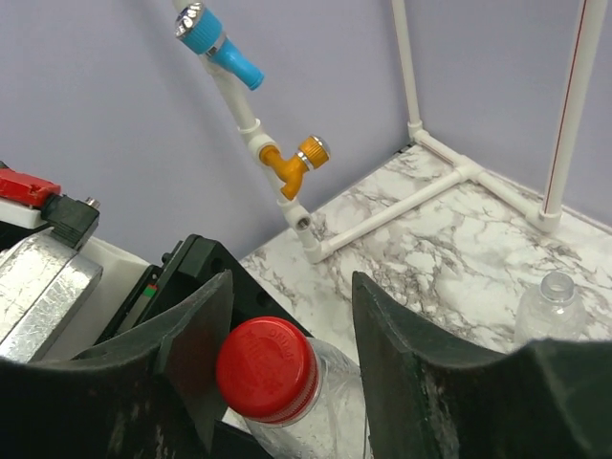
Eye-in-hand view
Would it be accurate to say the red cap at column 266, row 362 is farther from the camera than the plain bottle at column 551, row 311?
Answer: no
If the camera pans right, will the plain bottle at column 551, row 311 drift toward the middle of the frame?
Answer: yes
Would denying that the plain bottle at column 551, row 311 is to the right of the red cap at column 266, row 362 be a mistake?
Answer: yes
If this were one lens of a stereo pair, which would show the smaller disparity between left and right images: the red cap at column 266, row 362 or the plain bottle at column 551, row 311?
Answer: the plain bottle
